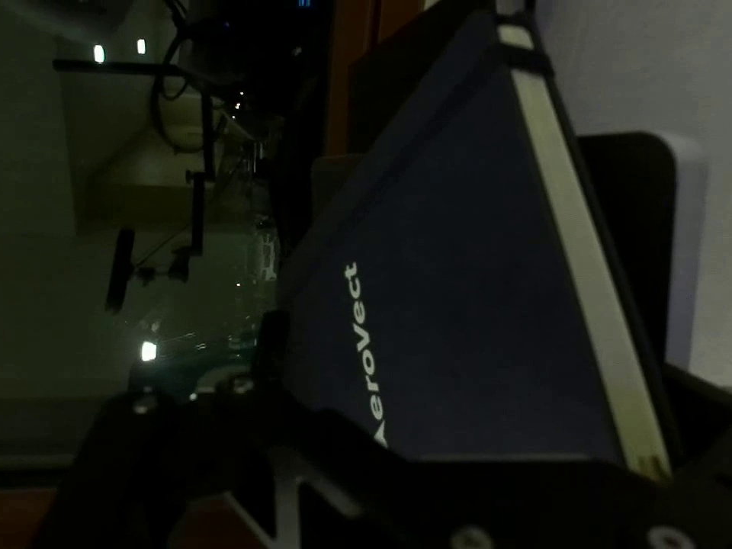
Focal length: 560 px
How far into the scene is the surface at (587, 35), counting from the camera, in millimeters?
=> 175
depth of the surface at (65, 97)
(Unit: millimeters)
=> 3616
Tell me: the surface at (32, 207) or the surface at (288, 455), which is nearer the camera?
=> surface at (288, 455)
